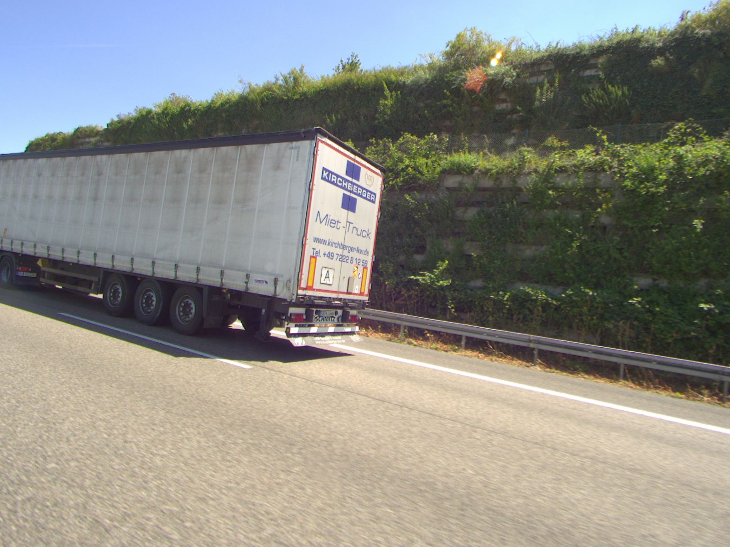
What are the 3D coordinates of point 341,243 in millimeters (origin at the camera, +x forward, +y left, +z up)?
(7425, 379, 471)

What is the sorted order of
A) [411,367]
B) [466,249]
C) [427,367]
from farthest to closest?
1. [466,249]
2. [427,367]
3. [411,367]

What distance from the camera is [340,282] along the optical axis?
7.50 metres

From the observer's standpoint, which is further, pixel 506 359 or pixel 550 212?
pixel 550 212

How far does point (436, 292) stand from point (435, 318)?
0.92m

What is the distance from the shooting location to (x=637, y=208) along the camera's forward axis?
13.9 meters

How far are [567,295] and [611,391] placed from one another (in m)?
4.92

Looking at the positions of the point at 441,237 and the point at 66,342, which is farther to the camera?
the point at 441,237

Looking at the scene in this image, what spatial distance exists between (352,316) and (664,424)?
568 centimetres

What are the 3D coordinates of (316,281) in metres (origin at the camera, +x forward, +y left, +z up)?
(7.61, 0.82, -0.13)

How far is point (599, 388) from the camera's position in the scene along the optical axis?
9854mm

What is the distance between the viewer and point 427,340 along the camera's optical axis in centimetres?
1549

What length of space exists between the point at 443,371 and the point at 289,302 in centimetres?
365

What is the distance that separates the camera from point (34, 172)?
13.2 meters

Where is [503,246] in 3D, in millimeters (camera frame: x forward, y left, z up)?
(15849, -4836, 895)

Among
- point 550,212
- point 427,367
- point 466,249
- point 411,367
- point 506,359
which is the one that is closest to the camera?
point 411,367

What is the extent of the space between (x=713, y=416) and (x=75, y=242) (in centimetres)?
1469

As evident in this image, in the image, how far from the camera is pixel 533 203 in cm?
1565

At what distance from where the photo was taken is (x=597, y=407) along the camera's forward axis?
7566mm

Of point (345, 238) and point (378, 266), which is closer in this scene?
point (345, 238)

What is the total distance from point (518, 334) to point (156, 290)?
420 inches

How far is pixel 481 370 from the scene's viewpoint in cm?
1010

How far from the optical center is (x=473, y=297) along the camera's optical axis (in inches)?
597
